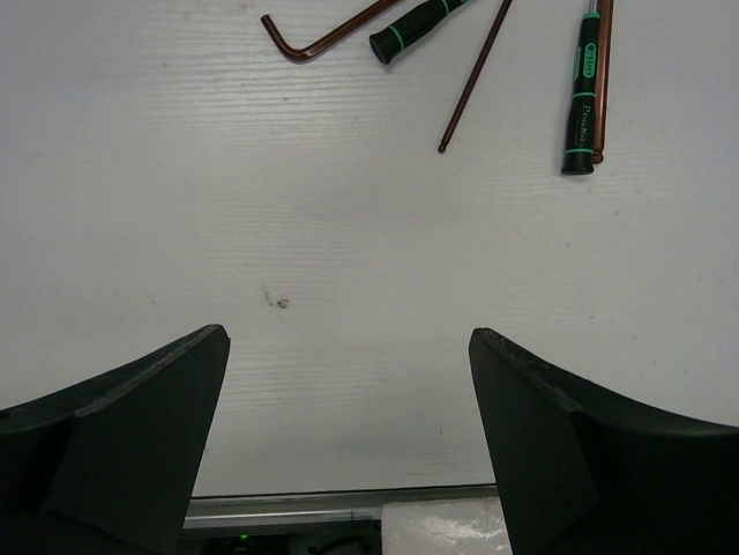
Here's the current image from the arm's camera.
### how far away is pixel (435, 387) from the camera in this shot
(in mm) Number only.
312

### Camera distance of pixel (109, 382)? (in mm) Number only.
94

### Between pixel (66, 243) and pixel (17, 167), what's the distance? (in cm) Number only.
5.4

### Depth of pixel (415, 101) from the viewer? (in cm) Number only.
28.4

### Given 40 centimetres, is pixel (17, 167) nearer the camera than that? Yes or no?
Yes.

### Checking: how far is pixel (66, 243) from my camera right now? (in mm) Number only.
286

